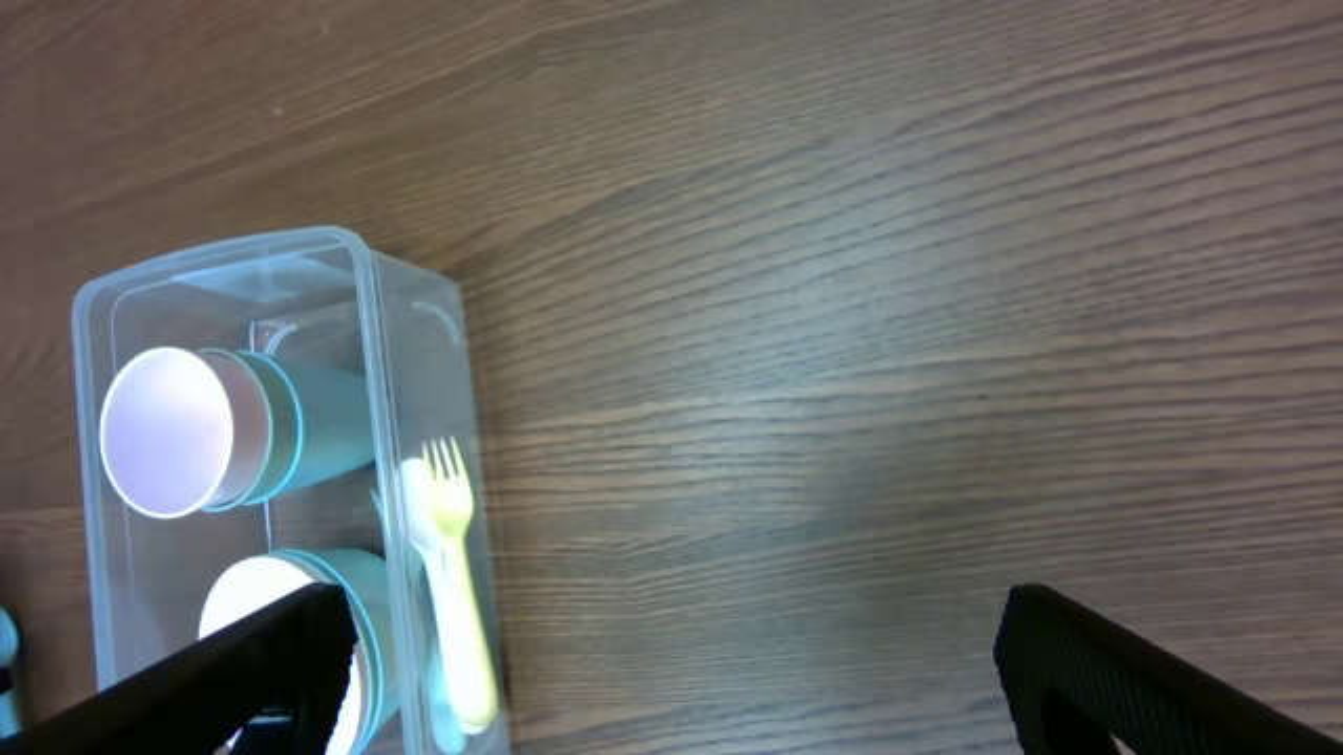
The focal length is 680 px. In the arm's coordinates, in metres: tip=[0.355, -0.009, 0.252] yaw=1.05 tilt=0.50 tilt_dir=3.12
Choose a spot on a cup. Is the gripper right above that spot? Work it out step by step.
Cup: at (183, 422)
Spot straight below the gripper: (798, 448)
Gap right in the image ≈ -0.256 m
Gap up in the image ≈ 0.014 m
Image right, in the arm's axes = (cos(yaw), sin(yaw)) = (cos(1.05), sin(1.05)) = (0.498, 0.867)
Image up, in the arm's axes = (-sin(yaw), cos(yaw)) = (-0.867, 0.498)
Move = gap right * image right + gap up * image up = -0.256 * (0.498, 0.867) + 0.014 * (-0.867, 0.498) = (-0.140, -0.215) m
New position = tip + move = (0.355, -0.009) + (-0.140, -0.215) = (0.215, -0.224) m
Length of the move = sqrt((-0.140)^2 + (-0.215)^2) = 0.257 m
Lined up (within 0.02 m)? 0.257 >= 0.02, so no
